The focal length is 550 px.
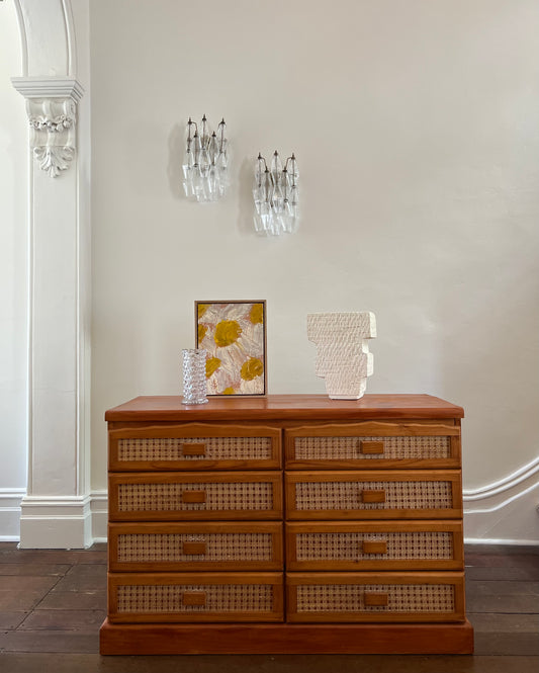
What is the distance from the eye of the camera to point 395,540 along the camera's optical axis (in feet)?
6.49

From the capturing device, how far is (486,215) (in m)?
2.96

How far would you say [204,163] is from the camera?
2926 mm

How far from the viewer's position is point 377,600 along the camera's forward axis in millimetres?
1943

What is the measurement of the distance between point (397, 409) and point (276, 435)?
1.48 ft

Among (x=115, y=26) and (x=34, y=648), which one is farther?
(x=115, y=26)

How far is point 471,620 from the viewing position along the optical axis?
2.12m

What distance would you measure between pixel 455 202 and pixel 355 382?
1.33 metres

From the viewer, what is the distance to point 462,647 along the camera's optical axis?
75.3 inches

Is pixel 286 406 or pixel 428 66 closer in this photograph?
pixel 286 406

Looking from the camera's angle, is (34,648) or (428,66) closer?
(34,648)

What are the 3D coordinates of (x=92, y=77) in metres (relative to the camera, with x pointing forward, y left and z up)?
(3.06, 0.98, 1.44)

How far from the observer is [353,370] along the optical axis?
2238 millimetres

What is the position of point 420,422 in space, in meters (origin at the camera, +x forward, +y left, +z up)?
(2.00, -0.55, -0.31)

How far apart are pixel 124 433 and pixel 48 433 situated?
1.15 m

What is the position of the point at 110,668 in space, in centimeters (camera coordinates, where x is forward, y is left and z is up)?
(184, 53, -111)

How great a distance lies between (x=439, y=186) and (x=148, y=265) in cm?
164

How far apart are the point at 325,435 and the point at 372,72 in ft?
6.79

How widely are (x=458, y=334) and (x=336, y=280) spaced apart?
2.35ft

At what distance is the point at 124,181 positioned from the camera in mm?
3033

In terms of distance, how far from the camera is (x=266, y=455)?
6.61 ft
